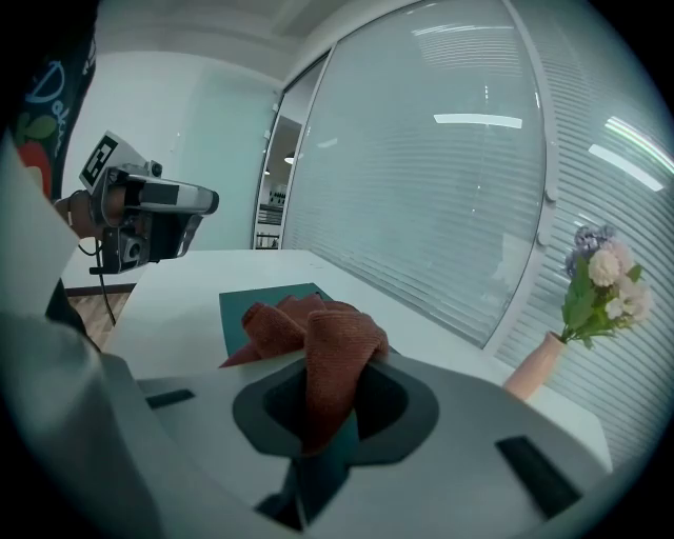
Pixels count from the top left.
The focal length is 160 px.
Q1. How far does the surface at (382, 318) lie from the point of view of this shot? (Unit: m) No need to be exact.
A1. around 0.34 m

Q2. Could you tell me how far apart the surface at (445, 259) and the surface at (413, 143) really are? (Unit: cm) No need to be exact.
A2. around 35 cm

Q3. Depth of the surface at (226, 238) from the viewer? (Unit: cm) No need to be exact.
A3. around 151 cm

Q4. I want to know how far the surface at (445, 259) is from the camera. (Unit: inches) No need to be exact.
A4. around 14 in

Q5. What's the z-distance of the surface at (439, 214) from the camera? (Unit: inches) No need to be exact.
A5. around 14 in

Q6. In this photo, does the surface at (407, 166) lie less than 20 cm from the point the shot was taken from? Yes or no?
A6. no

